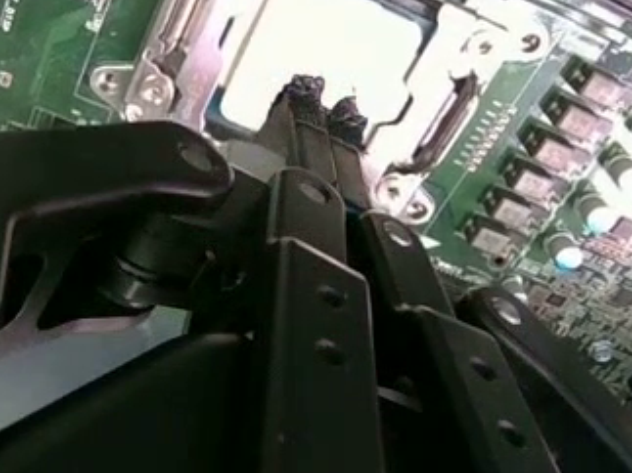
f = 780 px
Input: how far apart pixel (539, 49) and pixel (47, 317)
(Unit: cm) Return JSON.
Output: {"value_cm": 14.9}
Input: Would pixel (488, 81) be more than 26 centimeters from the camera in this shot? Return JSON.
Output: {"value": false}
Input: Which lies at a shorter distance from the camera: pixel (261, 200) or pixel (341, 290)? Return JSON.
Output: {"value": "pixel (341, 290)"}
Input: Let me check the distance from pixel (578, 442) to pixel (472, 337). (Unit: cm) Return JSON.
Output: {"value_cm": 2.0}
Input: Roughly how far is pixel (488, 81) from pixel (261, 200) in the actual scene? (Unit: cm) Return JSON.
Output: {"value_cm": 10.4}
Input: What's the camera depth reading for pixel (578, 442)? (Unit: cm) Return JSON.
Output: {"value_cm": 10.5}
